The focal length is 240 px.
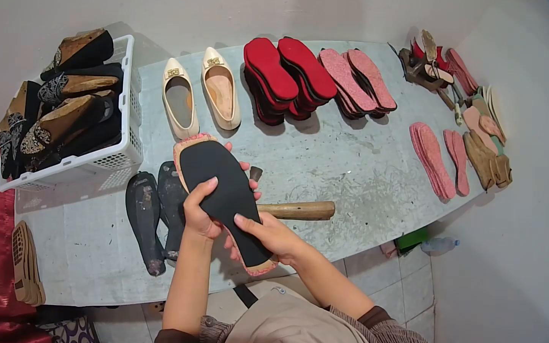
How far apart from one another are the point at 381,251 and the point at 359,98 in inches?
40.26

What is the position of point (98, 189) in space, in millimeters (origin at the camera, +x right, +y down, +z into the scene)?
(-454, 42, 481)

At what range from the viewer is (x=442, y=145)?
682 mm

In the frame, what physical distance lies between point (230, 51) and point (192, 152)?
515 millimetres

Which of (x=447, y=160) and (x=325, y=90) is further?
(x=447, y=160)

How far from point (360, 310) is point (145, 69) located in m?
0.806

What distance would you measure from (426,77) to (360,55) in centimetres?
32.8

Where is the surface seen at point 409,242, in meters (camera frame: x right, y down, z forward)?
(0.890, 0.436, 1.287)

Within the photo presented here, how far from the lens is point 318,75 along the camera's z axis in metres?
0.505

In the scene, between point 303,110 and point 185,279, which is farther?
point 303,110

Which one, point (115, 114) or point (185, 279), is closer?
point (185, 279)

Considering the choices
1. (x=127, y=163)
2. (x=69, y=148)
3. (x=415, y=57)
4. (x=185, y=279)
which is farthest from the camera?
(x=415, y=57)

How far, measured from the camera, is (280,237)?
12.70 inches

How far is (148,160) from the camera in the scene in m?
0.521

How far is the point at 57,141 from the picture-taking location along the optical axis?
327mm

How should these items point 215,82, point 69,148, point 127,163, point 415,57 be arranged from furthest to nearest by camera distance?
point 415,57 > point 215,82 > point 127,163 > point 69,148

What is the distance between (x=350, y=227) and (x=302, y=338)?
1.195ft

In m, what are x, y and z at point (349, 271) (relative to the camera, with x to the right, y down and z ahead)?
(0.454, 0.573, 1.227)

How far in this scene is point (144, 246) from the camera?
44.0 centimetres

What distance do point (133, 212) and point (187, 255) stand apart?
24.0cm

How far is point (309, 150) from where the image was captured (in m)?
0.592

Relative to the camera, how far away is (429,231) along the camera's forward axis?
1.251 metres

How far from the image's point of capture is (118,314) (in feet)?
2.987
